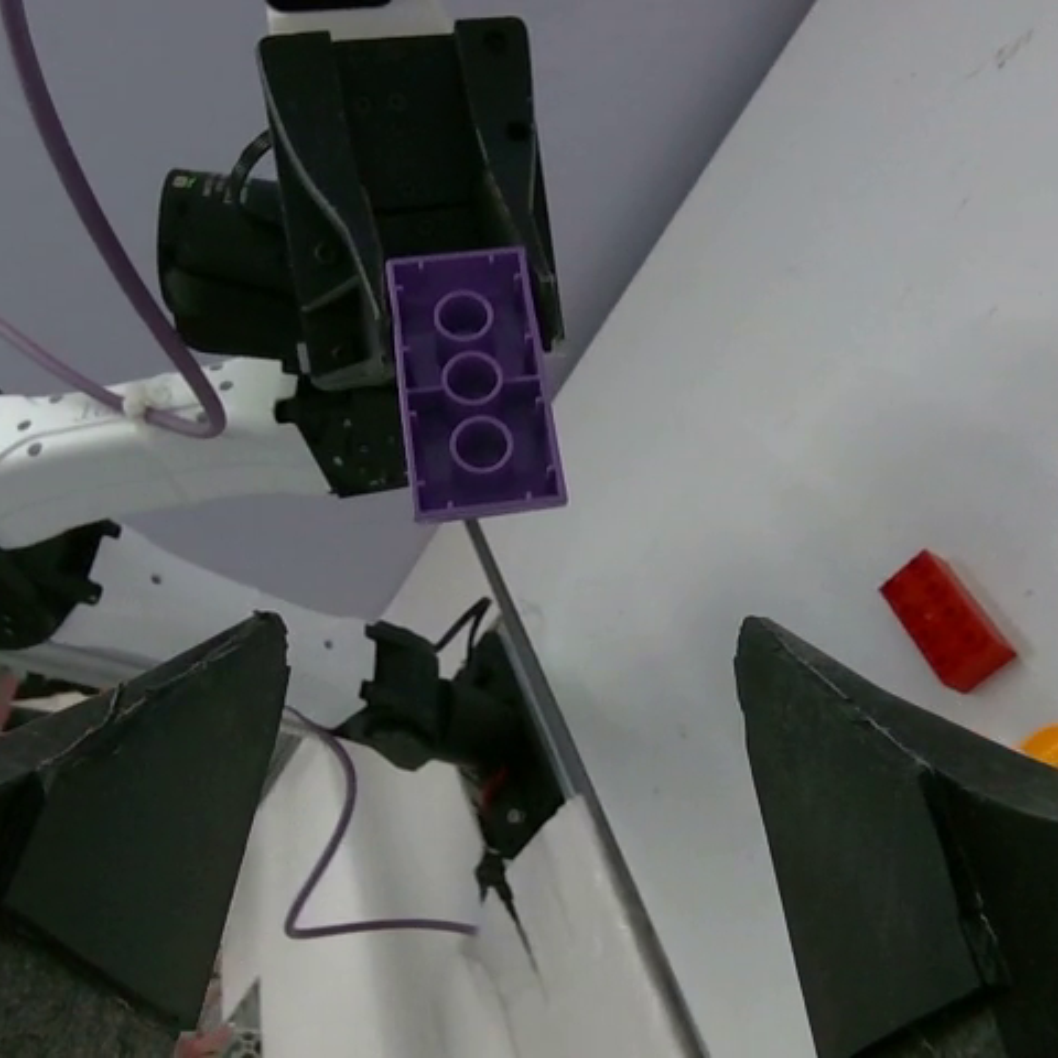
the purple brick at (481,439) grasp width:
1.2 in.
